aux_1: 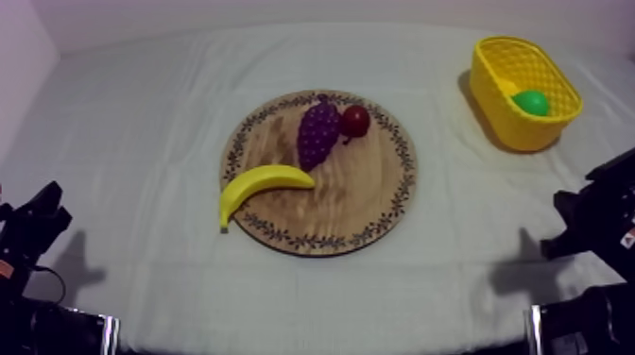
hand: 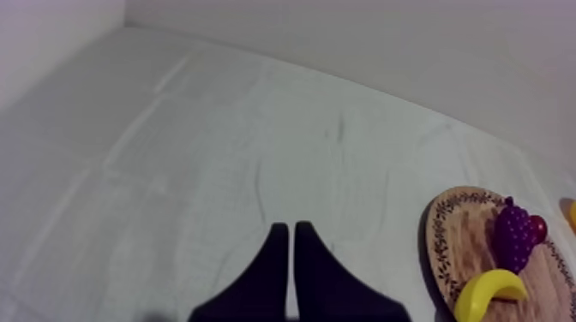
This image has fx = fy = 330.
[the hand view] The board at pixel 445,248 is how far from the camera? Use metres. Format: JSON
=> {"value_m": 0.371}
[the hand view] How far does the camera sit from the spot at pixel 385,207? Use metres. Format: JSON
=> {"value_m": 0.410}
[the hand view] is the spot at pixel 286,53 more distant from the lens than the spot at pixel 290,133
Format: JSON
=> {"value": true}
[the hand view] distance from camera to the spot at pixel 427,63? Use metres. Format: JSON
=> {"value_m": 0.623}
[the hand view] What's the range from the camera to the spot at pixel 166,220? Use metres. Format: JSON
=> {"value_m": 0.323}
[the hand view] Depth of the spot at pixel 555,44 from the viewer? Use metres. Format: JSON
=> {"value_m": 0.522}
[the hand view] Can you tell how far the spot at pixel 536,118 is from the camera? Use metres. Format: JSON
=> {"value_m": 0.645}
